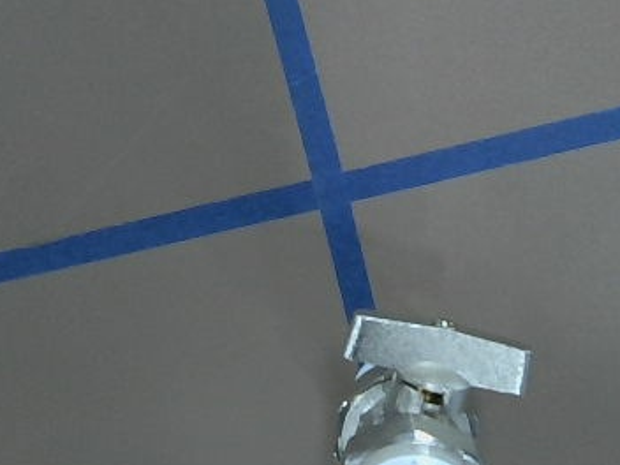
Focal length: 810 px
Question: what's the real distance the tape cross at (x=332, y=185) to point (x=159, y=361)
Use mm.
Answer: The tape cross at (x=332, y=185) and point (x=159, y=361) sit about 82 mm from each other.

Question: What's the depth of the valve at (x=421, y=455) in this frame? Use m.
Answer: From the lens, the valve at (x=421, y=455) is about 0.191 m away.

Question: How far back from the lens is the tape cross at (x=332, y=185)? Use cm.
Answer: The range from the camera to the tape cross at (x=332, y=185) is 25.8 cm.

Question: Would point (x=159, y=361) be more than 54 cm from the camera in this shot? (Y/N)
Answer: N.

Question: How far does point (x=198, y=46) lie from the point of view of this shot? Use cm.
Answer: Looking through the camera, point (x=198, y=46) is about 25.3 cm away.

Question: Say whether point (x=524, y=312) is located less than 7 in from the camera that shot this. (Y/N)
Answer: N.

